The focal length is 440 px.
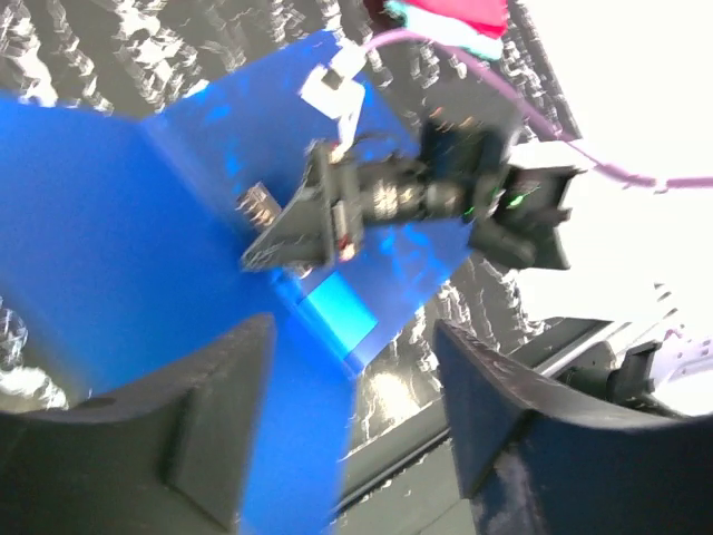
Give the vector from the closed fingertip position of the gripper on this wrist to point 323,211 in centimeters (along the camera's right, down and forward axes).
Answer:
(-2.6, -6.8, 19.9)

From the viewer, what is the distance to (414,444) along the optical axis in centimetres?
45.8

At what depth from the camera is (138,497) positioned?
6.1 cm

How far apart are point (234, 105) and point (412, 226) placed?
0.232 m

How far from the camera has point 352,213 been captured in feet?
1.139

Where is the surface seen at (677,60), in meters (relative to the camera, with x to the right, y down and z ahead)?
(0.461, -0.304, 0.620)

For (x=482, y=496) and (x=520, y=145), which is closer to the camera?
(x=482, y=496)

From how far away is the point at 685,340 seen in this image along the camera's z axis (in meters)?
0.416

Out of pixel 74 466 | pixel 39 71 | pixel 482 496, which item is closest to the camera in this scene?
pixel 74 466

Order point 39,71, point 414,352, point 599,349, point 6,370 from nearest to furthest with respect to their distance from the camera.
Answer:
point 6,370
point 39,71
point 414,352
point 599,349

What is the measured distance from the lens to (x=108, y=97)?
1.252 ft

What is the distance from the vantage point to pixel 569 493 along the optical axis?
0.191 ft

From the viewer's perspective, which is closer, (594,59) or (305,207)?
(305,207)

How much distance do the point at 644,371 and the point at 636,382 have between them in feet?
0.047

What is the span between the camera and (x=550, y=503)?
2.49 inches

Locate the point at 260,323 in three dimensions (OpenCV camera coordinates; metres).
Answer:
(-0.030, 0.016, 0.133)

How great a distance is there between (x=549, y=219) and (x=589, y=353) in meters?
0.369

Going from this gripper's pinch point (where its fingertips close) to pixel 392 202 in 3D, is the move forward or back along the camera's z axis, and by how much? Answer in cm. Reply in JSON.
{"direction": "forward", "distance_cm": 20.4}

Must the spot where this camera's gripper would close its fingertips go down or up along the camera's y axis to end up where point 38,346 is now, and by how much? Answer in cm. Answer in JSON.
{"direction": "down", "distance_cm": 3.7}

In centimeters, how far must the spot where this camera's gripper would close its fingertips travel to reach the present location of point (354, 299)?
30.5

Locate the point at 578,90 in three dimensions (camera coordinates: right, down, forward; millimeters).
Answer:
(373, -306, 728)

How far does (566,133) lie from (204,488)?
751mm

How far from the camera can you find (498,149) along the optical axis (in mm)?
301

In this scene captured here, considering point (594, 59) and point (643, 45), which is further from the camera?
point (594, 59)

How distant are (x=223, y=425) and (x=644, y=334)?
0.758m

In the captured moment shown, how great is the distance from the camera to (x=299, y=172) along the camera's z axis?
1.489 feet

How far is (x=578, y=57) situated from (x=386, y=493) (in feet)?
2.405
